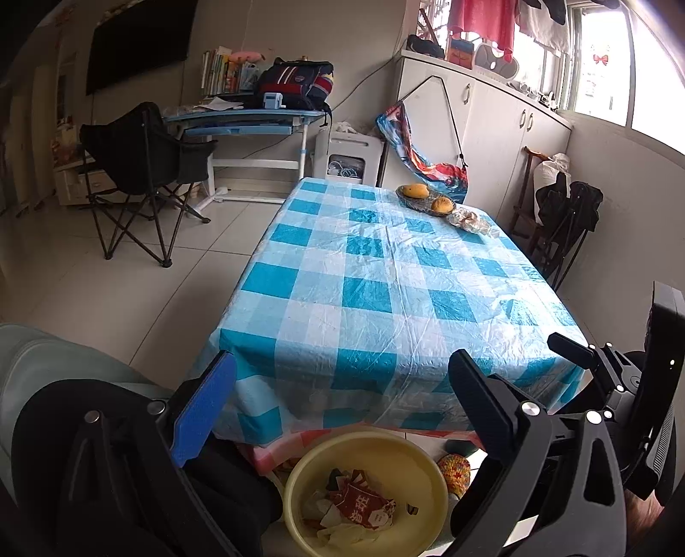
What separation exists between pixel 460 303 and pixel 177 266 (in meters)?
1.06

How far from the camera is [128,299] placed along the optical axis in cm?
76.3

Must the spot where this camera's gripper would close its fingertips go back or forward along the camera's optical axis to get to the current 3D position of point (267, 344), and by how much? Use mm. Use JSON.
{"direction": "forward", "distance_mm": 94}

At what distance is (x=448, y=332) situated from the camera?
26.4cm

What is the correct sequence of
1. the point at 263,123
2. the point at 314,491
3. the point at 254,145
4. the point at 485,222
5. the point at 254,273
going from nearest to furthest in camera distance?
the point at 254,273, the point at 314,491, the point at 485,222, the point at 263,123, the point at 254,145

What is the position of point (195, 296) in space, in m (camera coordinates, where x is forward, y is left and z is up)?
(0.841, 0.521, -0.066)

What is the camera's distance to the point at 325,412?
0.925 ft

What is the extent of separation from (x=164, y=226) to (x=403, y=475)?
1478mm

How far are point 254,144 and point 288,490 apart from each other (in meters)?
1.69

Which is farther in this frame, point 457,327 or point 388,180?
point 388,180

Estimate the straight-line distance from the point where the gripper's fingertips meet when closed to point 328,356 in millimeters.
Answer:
101

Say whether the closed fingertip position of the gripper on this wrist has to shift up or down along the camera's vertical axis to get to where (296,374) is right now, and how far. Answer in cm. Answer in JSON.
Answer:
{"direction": "down", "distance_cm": 5.6}

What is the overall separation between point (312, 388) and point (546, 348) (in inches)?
11.36

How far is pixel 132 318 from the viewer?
0.70m

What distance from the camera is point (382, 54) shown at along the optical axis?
1101 mm

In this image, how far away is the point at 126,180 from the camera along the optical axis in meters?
0.74

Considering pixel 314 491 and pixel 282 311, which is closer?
pixel 282 311

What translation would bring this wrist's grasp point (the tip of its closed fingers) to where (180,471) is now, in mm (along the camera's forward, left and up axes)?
(-89, 39, -12)

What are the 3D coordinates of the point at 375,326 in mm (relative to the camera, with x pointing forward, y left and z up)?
(258, -34, -48)

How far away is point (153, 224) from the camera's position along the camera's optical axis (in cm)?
117.9

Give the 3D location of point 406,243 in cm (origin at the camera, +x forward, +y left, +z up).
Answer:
(42.0, -10.7, 5.7)

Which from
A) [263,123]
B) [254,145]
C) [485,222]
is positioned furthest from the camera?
[254,145]

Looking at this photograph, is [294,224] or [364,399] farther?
[294,224]

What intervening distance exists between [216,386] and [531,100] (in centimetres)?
180.8

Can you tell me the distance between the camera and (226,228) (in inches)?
48.79

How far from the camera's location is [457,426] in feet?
1.02

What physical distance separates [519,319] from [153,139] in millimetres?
1105
